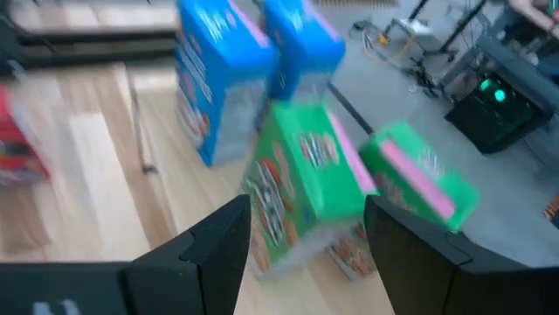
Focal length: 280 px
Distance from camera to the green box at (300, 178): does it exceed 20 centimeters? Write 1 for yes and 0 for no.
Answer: 0
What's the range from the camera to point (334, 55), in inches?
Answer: roughly 8.9 inches
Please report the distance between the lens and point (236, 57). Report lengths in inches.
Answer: roughly 7.1 inches
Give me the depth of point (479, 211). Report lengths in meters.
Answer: roughly 1.764 meters
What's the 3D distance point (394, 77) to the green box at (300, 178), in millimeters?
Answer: roughly 2564 millimeters
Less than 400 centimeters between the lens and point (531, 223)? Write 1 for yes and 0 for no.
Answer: 1
